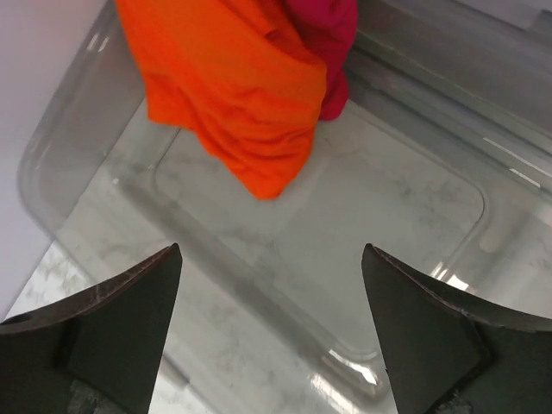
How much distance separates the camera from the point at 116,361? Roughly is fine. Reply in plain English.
Roughly 91 millimetres.
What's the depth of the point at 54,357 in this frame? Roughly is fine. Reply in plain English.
I'd estimate 66 millimetres.
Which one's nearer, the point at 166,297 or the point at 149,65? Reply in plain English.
The point at 166,297.
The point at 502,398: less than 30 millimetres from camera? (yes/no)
No
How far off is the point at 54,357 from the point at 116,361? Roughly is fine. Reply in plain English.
Best guess: 28 millimetres.
